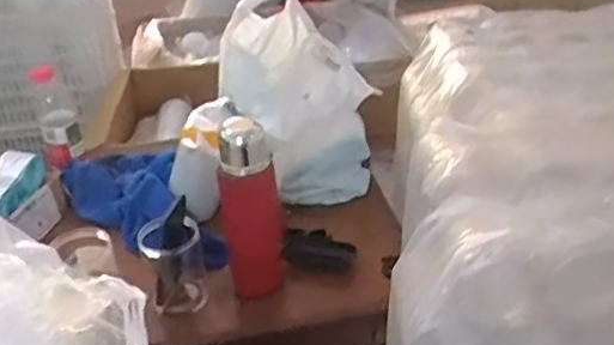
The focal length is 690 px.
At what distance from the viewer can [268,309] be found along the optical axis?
1.049 meters

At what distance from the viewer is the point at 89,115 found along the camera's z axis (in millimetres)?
1676

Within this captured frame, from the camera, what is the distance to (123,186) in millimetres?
1162

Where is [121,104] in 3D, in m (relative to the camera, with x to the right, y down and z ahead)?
(-0.446, -0.163, 1.684)

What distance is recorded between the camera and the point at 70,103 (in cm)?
124.5

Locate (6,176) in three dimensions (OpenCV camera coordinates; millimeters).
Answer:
(-481, 7, 1130)

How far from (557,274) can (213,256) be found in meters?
0.547

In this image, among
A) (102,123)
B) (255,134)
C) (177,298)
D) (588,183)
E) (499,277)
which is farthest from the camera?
(102,123)

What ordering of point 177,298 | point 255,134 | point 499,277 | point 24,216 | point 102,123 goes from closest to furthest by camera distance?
1. point 499,277
2. point 255,134
3. point 177,298
4. point 24,216
5. point 102,123

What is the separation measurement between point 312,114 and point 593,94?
0.421 m

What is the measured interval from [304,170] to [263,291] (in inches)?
9.09

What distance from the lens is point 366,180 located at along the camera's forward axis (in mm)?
1243

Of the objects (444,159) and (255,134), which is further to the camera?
(255,134)

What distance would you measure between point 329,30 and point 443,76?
1.103 metres

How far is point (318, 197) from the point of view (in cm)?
121.7

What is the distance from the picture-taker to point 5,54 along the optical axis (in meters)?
1.744

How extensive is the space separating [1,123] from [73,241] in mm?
968

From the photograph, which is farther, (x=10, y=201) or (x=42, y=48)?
(x=42, y=48)

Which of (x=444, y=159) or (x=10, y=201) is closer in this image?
(x=444, y=159)

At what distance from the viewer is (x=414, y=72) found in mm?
1150

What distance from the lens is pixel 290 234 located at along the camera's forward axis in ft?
3.616

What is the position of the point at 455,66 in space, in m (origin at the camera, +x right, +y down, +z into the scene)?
(0.224, -0.160, 1.030)

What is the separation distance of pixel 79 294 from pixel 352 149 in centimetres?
72.6
